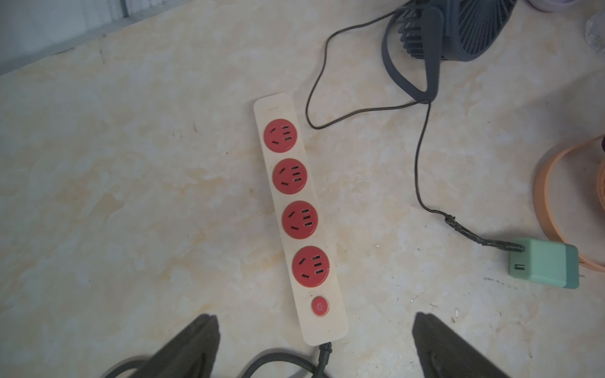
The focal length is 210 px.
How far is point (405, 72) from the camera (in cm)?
27.5
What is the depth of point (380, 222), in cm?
24.2
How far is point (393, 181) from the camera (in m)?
0.250
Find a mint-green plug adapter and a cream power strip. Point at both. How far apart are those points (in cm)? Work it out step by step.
Mint-green plug adapter: at (547, 264), depth ≈ 20.8 cm
Cream power strip: at (309, 254), depth ≈ 21.2 cm
Offset across the image ≈ 23.4 cm
Depth offset = 21.2 − 20.8 = 0.4 cm
Straight-line distance = √(offset across the image² + depth offset²) = √(23.4² + 0.4²) = 23.4 cm
